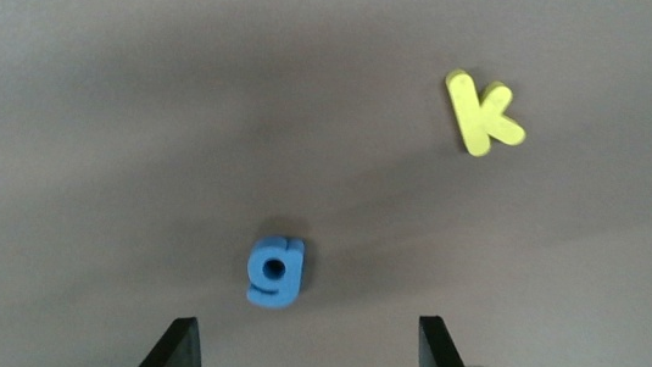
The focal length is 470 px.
1. Guess how far the small blue letter is from the lens.
1. 8.2 inches 2. 5.0 inches
1
2. If you want to line up with the small blue letter, is it a left or a right move?
1. right 2. left
2
